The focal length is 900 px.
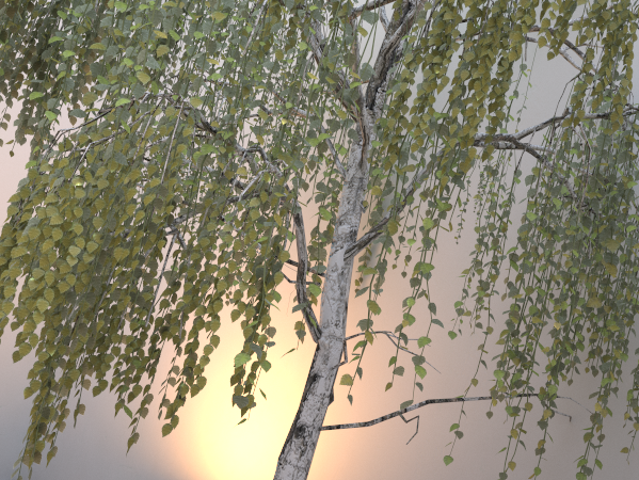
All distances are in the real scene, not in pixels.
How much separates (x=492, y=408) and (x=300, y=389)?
2.96ft

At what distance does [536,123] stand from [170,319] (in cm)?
160

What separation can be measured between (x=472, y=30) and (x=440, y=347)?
1.51 metres

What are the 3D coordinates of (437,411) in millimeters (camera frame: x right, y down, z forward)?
(402, 581, 3024)

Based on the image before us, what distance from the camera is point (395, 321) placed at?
3258 mm

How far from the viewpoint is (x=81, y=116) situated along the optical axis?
219cm

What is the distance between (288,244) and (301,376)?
555 mm

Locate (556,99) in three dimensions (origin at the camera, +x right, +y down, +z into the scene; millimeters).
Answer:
(779, -480, 2976)

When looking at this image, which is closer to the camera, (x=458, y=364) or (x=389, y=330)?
(x=458, y=364)

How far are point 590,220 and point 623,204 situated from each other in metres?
0.23

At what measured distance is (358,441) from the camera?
3248 millimetres

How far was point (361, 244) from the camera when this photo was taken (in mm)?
2685

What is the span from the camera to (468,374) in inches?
117

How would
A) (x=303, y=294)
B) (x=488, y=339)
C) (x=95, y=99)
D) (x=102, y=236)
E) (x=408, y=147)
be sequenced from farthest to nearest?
(x=488, y=339) > (x=303, y=294) > (x=408, y=147) > (x=95, y=99) > (x=102, y=236)

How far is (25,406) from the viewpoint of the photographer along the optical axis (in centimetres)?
473

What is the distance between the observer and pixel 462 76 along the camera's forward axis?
5.88ft

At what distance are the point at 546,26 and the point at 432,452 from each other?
70.2 inches

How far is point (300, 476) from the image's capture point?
2.67 meters

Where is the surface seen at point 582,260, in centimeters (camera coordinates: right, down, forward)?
(62, 5, 208)

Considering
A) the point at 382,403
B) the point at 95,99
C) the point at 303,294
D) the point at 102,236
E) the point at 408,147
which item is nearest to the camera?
the point at 102,236

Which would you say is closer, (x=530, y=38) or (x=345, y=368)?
(x=530, y=38)

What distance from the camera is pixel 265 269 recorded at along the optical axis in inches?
67.0

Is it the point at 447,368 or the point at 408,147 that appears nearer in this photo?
the point at 408,147
